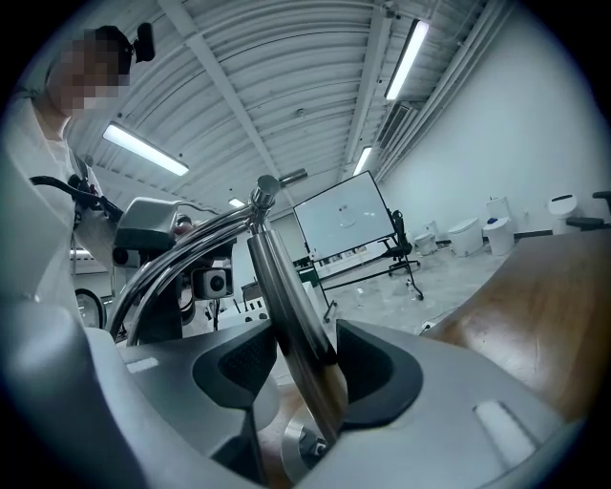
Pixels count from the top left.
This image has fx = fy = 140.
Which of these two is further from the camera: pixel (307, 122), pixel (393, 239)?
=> pixel (393, 239)
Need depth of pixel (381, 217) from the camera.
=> about 1.67m
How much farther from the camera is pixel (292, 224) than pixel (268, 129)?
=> about 2.60m
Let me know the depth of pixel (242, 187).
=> about 2.80m
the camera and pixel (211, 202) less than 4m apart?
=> yep
